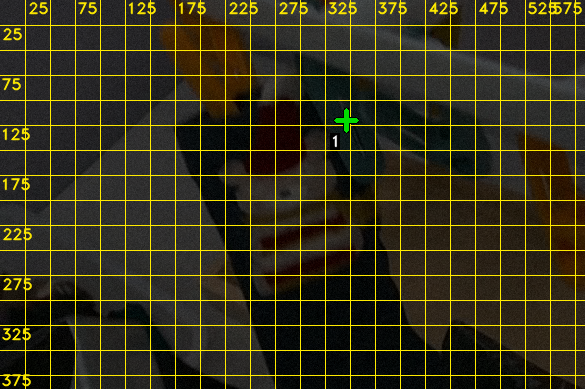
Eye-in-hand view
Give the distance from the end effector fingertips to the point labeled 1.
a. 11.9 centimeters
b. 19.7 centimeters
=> a. 11.9 centimeters
